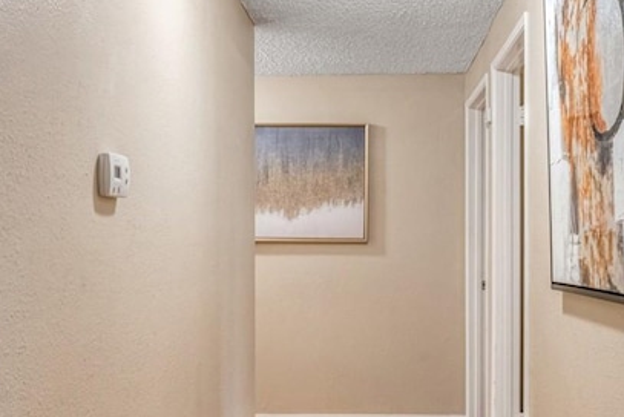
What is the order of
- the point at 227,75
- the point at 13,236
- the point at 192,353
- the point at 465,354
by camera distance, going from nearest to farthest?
the point at 13,236, the point at 192,353, the point at 227,75, the point at 465,354

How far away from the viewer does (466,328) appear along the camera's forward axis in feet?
12.5

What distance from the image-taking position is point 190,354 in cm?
207

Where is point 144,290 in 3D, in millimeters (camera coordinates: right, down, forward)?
(-435, 218, 1687)

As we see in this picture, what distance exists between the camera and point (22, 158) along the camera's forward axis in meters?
1.12

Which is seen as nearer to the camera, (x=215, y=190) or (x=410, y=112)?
(x=215, y=190)

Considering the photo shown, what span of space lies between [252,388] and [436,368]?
4.55 feet

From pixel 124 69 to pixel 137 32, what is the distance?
14 centimetres

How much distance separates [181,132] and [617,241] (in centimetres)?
132

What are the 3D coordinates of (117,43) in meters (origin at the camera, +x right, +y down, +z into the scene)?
(-0.45, -0.38, 1.54)

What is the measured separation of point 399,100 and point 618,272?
9.17 feet

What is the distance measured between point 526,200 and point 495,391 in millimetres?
1107

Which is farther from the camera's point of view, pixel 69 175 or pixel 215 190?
pixel 215 190

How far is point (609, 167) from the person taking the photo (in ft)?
4.55

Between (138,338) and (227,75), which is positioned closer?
(138,338)

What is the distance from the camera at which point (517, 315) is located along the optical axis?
290 cm

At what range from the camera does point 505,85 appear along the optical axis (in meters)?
2.94

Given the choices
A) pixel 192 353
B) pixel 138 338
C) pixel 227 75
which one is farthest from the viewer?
pixel 227 75

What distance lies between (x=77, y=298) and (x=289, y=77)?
9.81 ft

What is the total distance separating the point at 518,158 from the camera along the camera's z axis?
9.72 feet

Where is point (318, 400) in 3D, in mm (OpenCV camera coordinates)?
(41, 1237, 3956)

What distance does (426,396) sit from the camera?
12.8 feet

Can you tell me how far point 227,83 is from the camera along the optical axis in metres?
2.61
